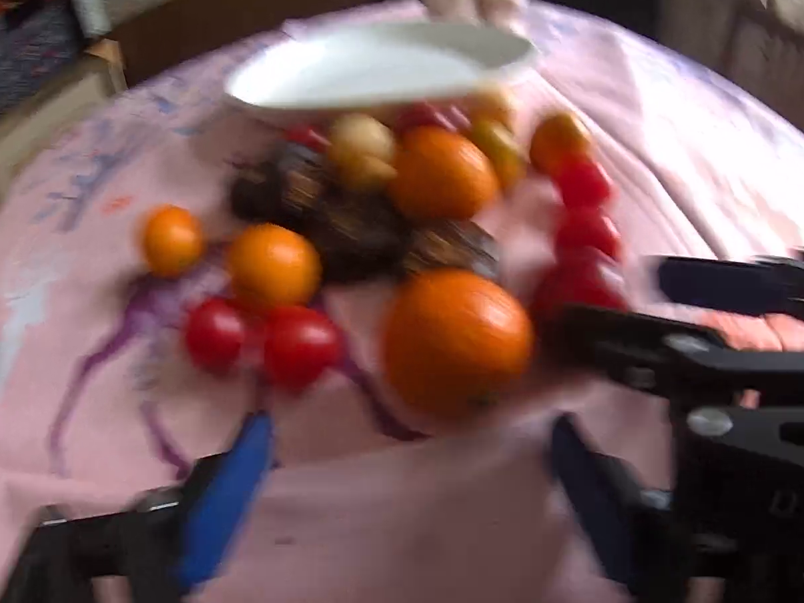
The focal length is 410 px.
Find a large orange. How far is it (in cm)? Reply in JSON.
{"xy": [456, 339], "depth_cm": 10.6}
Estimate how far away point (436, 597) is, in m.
0.094
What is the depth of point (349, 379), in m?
0.145
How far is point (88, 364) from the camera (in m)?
0.160
